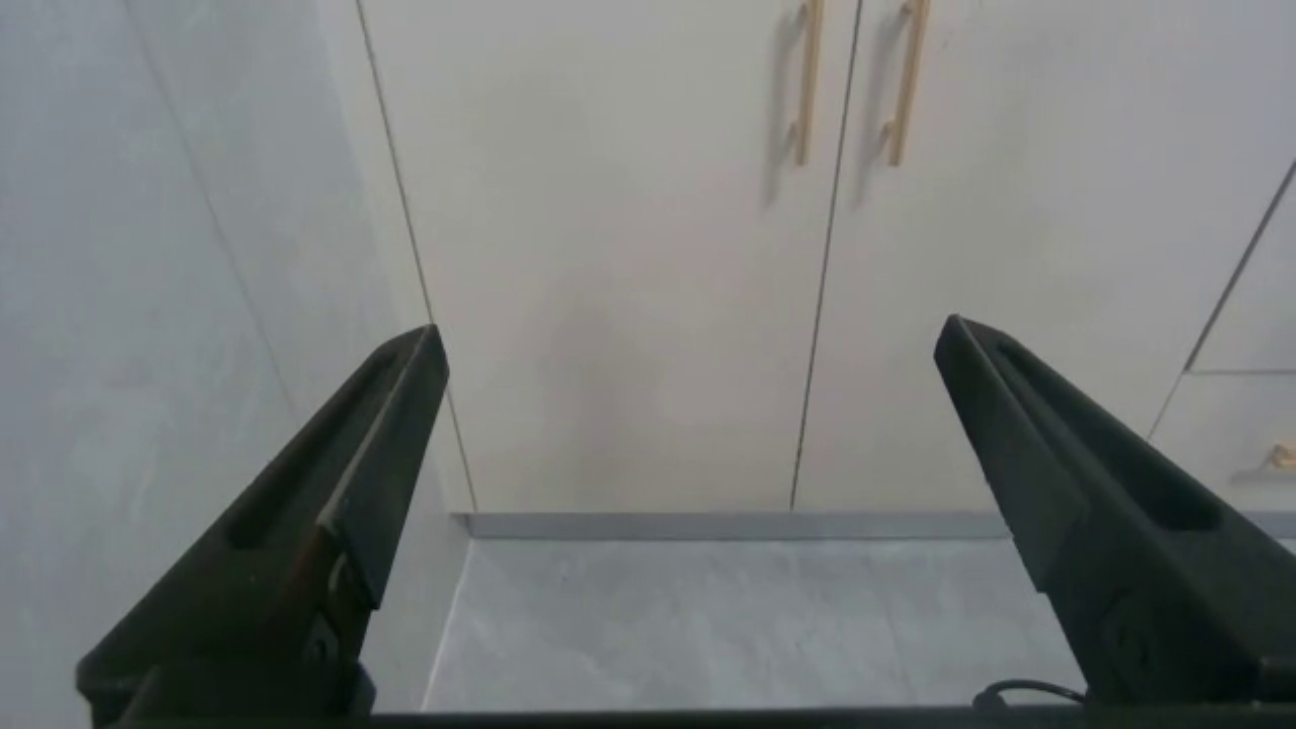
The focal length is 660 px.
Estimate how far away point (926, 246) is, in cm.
62.9
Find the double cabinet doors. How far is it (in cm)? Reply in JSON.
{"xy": [851, 241], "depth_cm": 62.6}
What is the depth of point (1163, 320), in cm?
67.6
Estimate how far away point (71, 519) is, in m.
0.337
